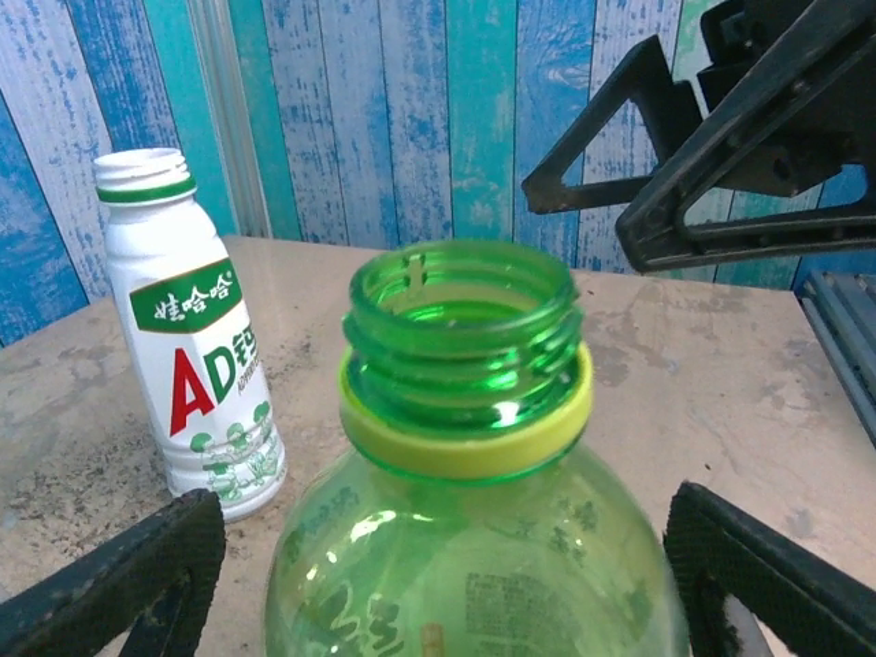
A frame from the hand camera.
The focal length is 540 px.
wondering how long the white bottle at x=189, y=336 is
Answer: Roughly 19.7 centimeters.
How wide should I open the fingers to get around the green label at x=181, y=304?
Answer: Roughly 2.7 centimeters.
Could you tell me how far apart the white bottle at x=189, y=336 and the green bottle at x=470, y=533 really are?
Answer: Roughly 20.7 centimeters.
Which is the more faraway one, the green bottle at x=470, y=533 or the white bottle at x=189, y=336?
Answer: The white bottle.
